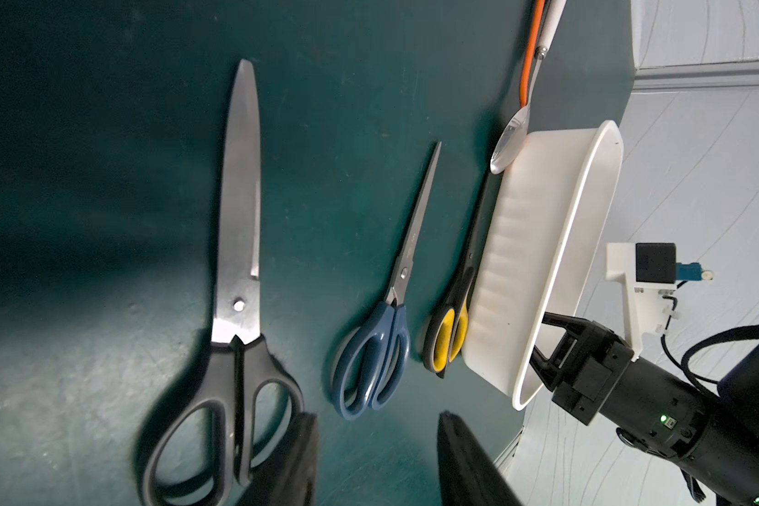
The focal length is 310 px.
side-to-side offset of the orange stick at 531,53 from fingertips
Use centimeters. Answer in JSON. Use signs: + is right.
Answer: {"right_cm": 11.3}
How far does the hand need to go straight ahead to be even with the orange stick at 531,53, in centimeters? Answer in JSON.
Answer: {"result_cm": 20.9}
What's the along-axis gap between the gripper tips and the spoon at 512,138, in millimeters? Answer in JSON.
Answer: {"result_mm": 195}
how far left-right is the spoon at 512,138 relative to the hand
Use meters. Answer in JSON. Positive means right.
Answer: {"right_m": 0.105}
